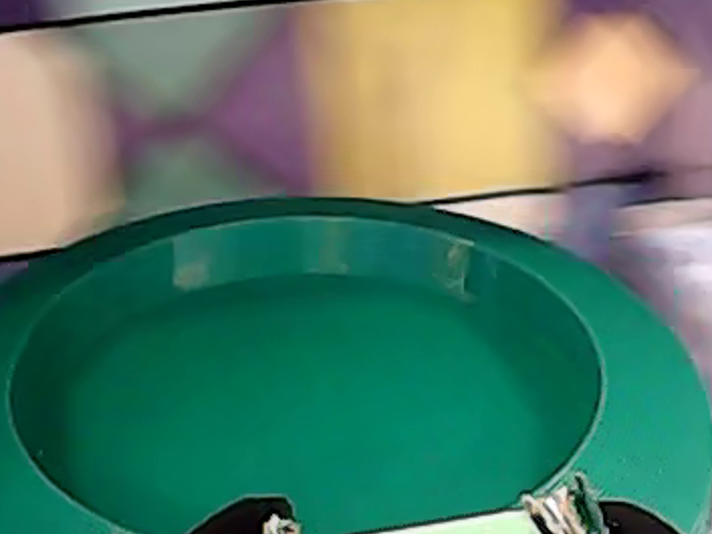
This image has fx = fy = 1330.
What's the depth to the surface at (x=57, y=101) (centimetres)? Write numbers in words. Answer: Thirty-four centimetres
What's the distance from my viewpoint to the surface at (x=69, y=67) (centimetres)? Write numbers in words. Answer: Thirty-four centimetres
Looking at this photo, what's the depth of the surface at (x=43, y=174) (centimetres)? Write numbers in words. Answer: Thirty-five centimetres
Checking: how far is the surface at (x=370, y=27) from my camera right now (centimetres)? Write numbers in words. Answer: Thirty-five centimetres
Not the pixel distance, the real one: how far is the surface at (x=204, y=99) from the surface at (x=43, y=174) (centimetres)? Write numbers in words. Answer: Five centimetres
